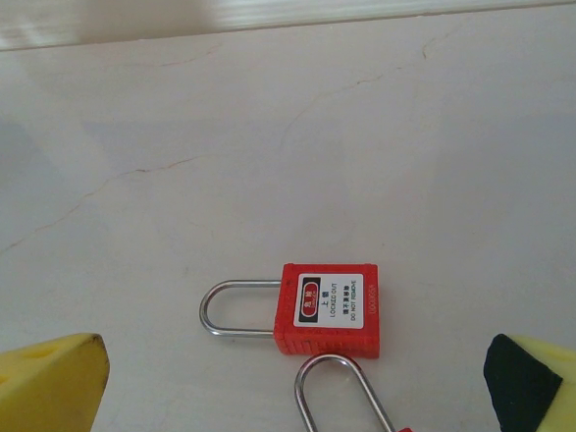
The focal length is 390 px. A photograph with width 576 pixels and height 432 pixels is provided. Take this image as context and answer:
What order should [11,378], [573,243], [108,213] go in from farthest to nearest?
[108,213]
[573,243]
[11,378]

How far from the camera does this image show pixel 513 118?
0.258 meters

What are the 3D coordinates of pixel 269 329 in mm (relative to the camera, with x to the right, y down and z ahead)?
(-9, 55, 188)

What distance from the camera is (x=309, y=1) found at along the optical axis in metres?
0.397

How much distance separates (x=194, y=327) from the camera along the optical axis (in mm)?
196

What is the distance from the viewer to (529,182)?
0.721 ft

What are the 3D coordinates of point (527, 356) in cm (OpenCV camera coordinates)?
(4.9, 2.9, 7.8)

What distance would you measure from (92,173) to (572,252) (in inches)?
12.48

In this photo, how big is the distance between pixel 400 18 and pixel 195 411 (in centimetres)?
38.5

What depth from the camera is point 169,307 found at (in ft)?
0.677

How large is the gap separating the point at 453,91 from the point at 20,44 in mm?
554

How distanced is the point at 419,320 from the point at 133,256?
0.166 metres

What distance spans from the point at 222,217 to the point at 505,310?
0.163 metres

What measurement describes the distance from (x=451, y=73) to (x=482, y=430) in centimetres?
26.0

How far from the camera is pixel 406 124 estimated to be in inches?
10.74

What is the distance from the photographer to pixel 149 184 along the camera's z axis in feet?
0.912

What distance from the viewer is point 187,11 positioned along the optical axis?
432 millimetres

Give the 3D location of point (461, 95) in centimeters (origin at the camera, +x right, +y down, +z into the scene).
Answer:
(12.9, -8.9, 28.4)

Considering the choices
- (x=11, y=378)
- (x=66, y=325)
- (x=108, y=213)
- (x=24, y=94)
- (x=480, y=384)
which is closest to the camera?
(x=11, y=378)

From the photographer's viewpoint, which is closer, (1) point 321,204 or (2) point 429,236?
(2) point 429,236

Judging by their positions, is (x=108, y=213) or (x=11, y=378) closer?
(x=11, y=378)

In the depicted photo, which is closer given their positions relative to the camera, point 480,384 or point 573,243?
point 480,384

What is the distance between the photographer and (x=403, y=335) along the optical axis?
6.87 inches
